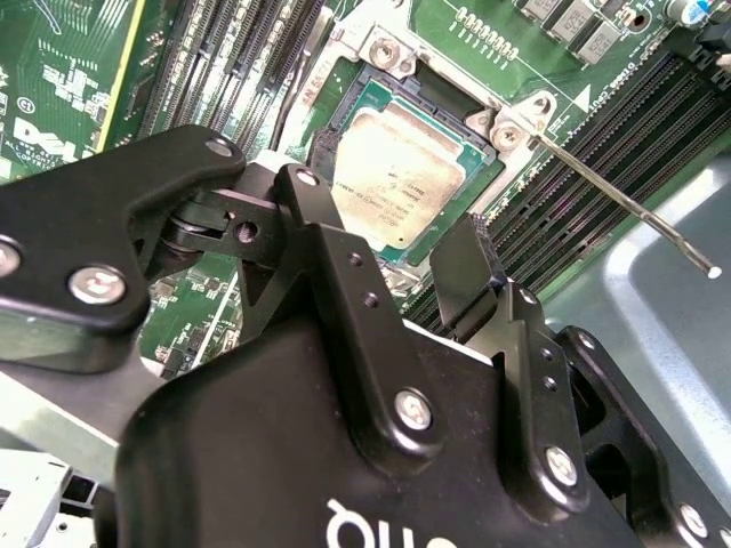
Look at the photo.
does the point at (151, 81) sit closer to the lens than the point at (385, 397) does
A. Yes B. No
B
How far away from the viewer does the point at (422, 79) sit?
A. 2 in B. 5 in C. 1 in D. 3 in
B
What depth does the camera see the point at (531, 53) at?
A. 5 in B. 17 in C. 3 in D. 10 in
A
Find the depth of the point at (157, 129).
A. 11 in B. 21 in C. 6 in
C
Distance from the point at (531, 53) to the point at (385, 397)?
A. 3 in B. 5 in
B
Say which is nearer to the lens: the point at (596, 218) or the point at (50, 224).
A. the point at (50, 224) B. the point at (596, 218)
A
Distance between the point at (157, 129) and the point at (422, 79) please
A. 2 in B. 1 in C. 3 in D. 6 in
C
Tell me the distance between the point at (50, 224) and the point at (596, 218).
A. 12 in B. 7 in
B
